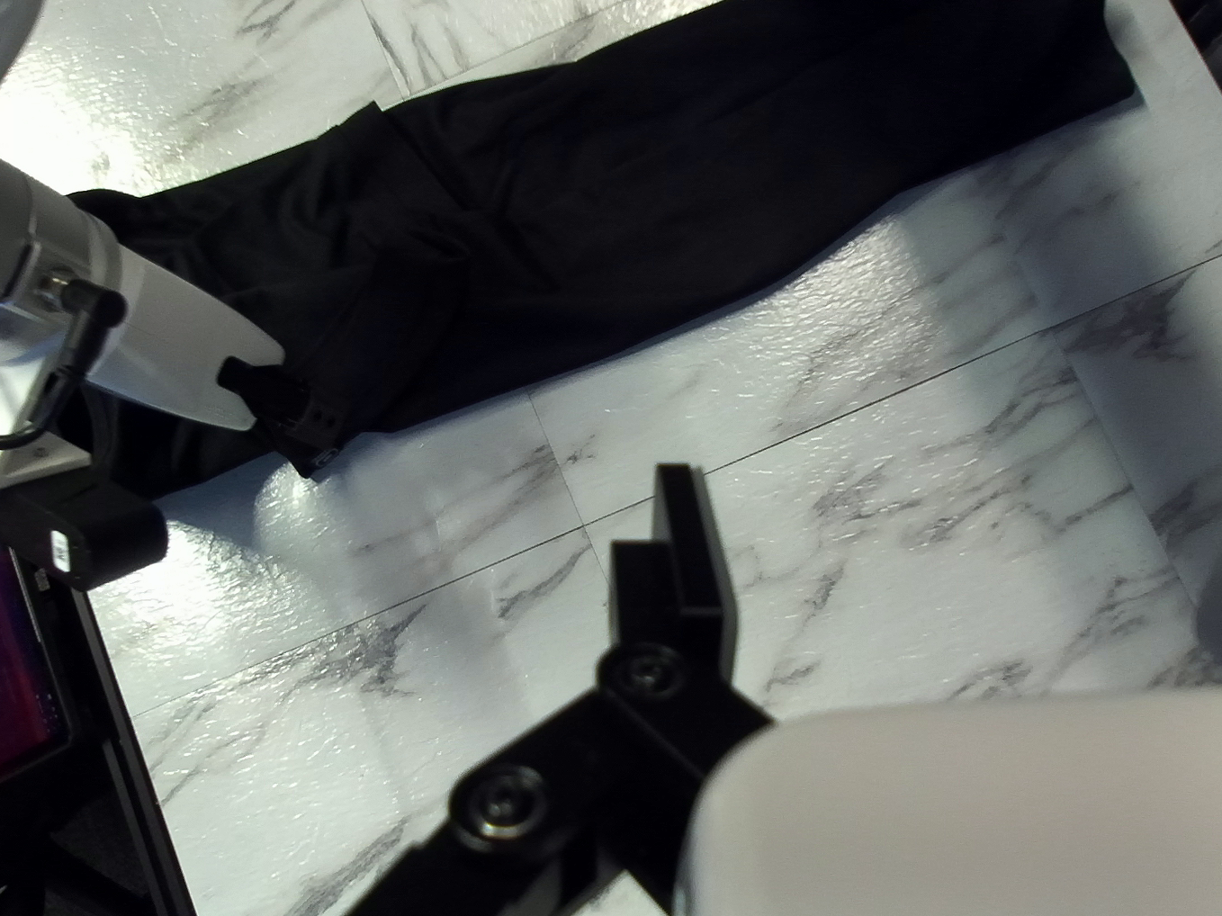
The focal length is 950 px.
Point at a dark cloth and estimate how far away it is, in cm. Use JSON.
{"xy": [530, 217], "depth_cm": 59.5}
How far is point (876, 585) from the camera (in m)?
0.56
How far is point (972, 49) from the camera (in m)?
0.56
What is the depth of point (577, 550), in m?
0.58
